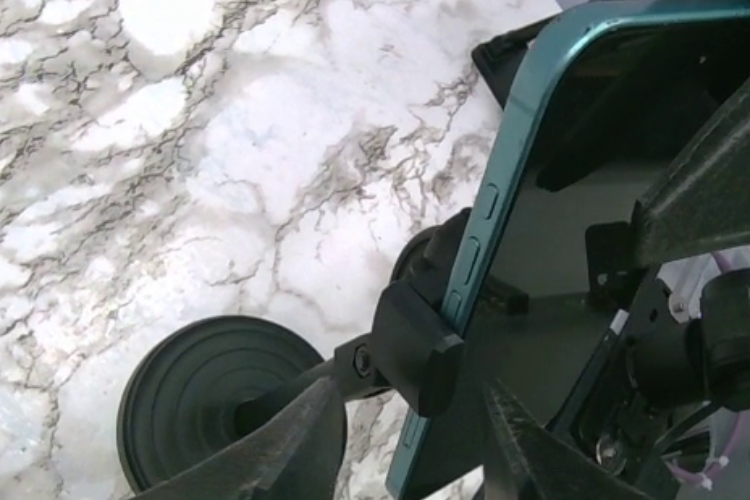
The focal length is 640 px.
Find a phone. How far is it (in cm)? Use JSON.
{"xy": [618, 83], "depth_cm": 10.9}
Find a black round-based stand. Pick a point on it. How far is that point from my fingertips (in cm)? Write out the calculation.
Where the fingertips would meet: at (410, 396), depth ≈ 14.9 cm
Black round-based stand: at (223, 361), depth ≈ 31.2 cm
Forward = object depth - fingertip depth = 31.2 - 14.9 = 16.3 cm
Right of the fingertips ≈ -9.9 cm
Down from the fingertips ≈ 0.3 cm
Straight-line distance = sqrt(forward^2 + right^2 + down^2) = sqrt(16.3^2 + (-9.9)^2 + 0.3^2) = 19.1 cm
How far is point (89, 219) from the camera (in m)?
0.307
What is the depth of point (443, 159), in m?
0.465
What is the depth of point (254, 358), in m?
0.320
